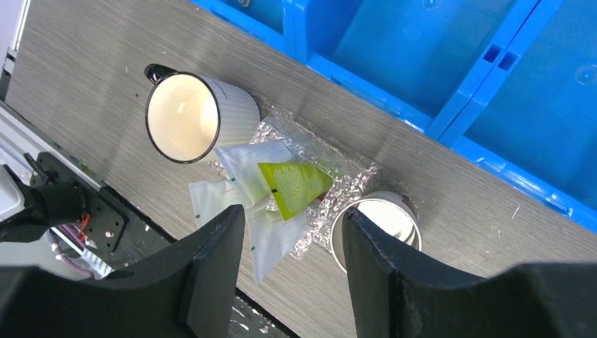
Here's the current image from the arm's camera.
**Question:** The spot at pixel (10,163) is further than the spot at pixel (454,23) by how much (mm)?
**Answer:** 242mm

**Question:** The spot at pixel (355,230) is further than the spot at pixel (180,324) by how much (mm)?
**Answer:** 45mm

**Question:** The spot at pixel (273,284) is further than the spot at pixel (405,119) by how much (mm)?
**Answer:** 123mm

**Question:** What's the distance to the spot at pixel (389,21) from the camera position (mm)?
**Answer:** 343mm

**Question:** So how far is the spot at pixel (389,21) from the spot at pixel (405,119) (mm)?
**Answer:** 117mm

